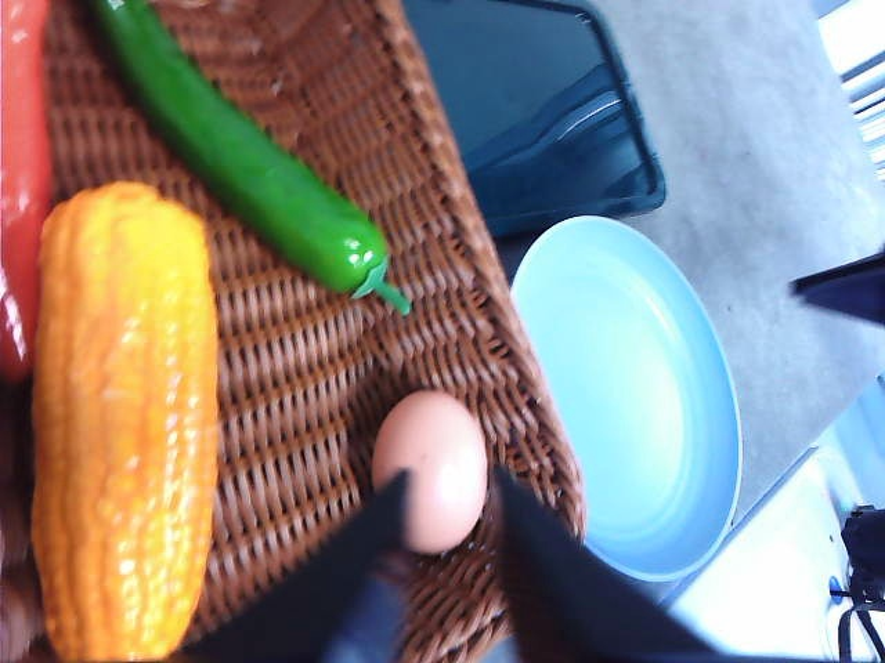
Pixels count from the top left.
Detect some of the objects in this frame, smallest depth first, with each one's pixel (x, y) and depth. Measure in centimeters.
yellow corn cob: [125, 404]; 16.4 cm
red chili pepper: [25, 165]; 17.8 cm
green chili pepper: [310, 224]; 22.9 cm
brown egg: [432, 435]; 22.9 cm
brown wicker basket: [310, 375]; 24.7 cm
light blue plate: [635, 368]; 39.0 cm
dark blue tray: [545, 118]; 40.3 cm

